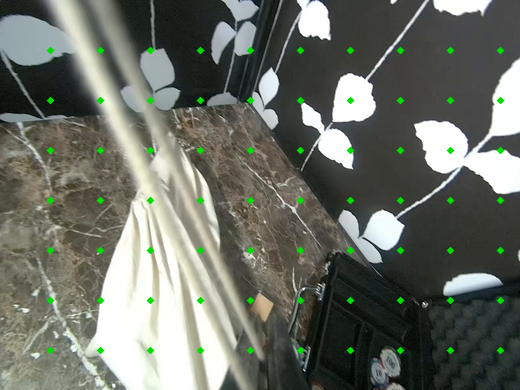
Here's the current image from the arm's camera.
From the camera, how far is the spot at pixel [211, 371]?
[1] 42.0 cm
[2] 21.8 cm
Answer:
2
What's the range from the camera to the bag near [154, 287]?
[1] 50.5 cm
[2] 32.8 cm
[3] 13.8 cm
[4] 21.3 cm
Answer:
4
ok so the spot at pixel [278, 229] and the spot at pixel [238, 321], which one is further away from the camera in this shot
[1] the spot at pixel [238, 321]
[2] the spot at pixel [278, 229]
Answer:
2
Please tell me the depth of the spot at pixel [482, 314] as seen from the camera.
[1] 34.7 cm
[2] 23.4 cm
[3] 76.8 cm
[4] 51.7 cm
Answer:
1
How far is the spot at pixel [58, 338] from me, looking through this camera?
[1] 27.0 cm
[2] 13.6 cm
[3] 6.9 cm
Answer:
1
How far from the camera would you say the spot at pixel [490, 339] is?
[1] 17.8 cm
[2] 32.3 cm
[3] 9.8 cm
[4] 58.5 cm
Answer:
2
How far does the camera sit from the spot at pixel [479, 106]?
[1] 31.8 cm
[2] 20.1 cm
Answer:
1
